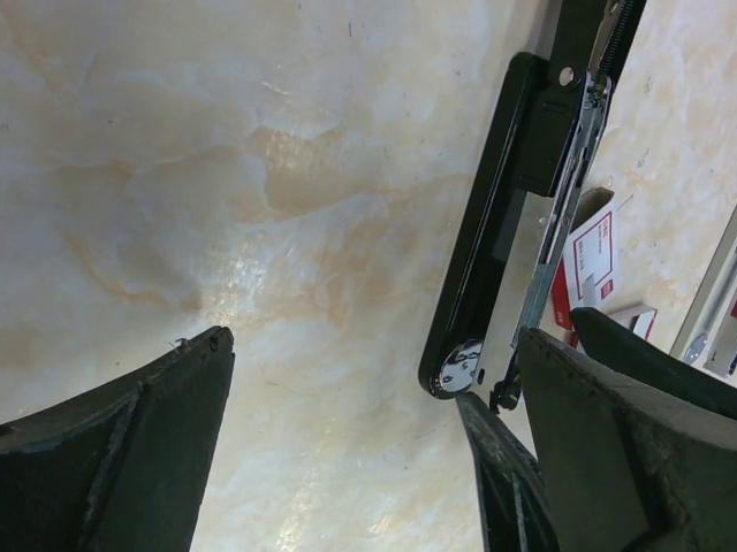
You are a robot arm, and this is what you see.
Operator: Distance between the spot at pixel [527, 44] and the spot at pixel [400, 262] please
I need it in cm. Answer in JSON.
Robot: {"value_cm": 9.5}
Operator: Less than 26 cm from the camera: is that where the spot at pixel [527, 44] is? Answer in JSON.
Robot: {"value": true}
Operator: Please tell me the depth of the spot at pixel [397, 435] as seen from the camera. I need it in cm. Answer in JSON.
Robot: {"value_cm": 24.2}
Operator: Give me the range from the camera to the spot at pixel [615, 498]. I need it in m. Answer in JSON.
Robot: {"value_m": 0.088}
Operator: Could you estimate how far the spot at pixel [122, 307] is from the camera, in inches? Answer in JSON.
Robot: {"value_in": 5.8}
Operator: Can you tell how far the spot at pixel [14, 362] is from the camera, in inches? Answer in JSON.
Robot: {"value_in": 5.4}
